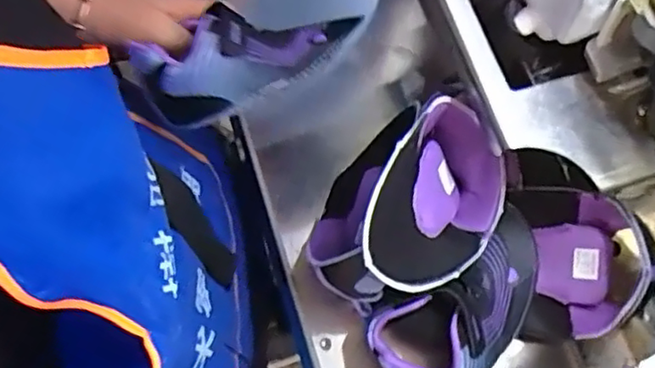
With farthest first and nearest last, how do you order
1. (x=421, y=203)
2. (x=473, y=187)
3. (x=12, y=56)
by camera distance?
(x=473, y=187) → (x=421, y=203) → (x=12, y=56)

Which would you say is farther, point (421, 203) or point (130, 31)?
point (421, 203)

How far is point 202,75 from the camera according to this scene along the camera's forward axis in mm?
444

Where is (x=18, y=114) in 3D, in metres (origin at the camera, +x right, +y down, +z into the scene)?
(-0.130, -0.029, 0.268)

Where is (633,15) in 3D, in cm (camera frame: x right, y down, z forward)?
(20.9, -11.5, 43.7)

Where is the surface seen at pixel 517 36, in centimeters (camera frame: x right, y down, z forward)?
(15.7, -12.1, 52.6)

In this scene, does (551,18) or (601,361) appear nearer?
(551,18)

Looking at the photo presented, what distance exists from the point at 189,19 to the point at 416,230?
0.241 meters

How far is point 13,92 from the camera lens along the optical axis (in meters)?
0.265

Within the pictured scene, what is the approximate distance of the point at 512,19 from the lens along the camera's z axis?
49.9cm

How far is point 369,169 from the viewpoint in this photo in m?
0.576

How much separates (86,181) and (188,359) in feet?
0.579

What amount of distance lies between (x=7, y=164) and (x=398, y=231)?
1.018ft

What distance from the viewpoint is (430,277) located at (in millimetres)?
508

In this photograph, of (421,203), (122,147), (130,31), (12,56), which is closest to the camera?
(12,56)

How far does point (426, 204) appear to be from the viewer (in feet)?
1.710

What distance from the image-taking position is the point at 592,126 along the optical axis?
48.9cm

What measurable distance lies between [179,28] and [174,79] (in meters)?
0.052

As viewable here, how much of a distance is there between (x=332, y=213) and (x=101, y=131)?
312mm

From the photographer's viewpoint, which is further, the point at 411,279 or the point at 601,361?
the point at 601,361

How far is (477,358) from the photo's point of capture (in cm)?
50.8

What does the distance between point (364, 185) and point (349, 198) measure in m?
0.024

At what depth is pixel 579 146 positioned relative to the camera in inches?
19.06
